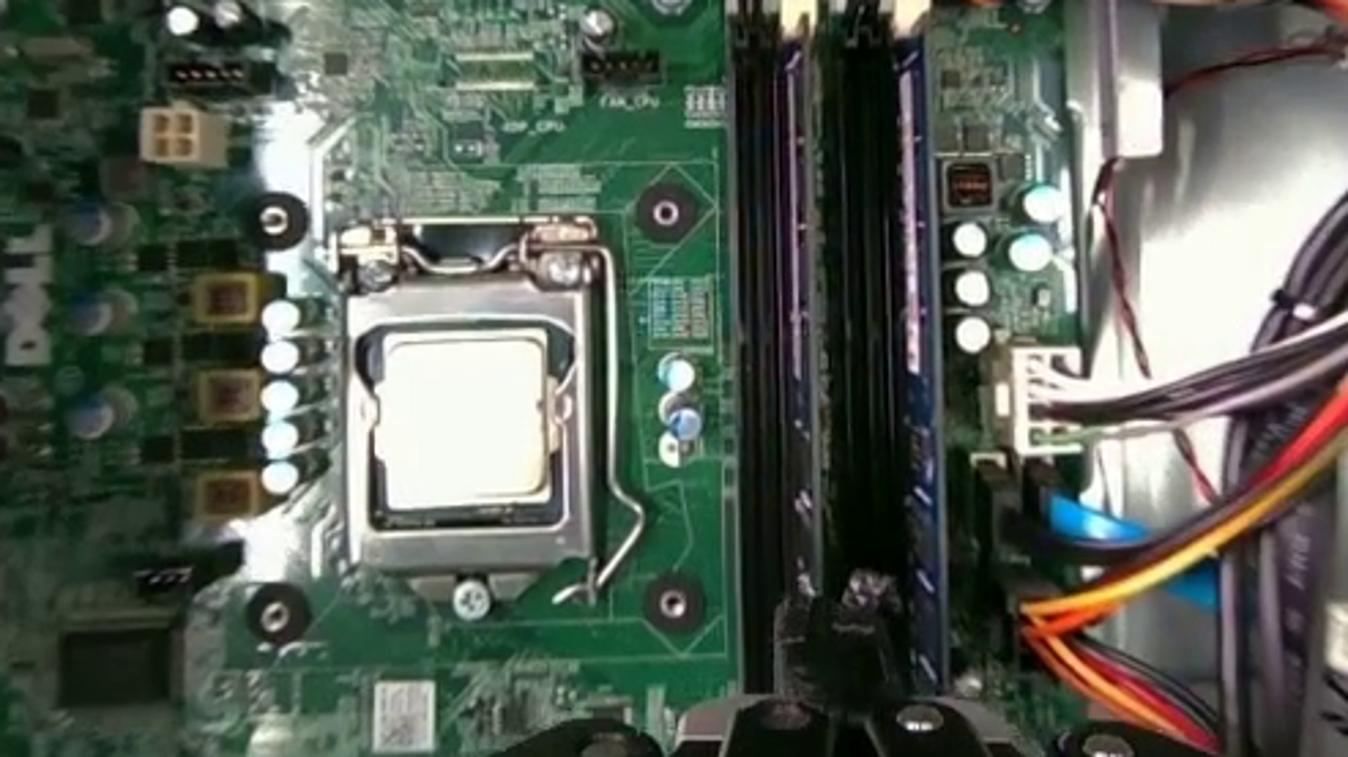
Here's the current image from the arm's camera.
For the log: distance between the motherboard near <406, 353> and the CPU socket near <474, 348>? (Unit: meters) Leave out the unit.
0.013
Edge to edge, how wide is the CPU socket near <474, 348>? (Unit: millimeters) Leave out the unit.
46
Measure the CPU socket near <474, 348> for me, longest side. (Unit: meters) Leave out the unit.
0.067
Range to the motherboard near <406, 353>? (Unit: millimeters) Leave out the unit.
203
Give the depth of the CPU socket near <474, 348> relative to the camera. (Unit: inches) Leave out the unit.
8.0
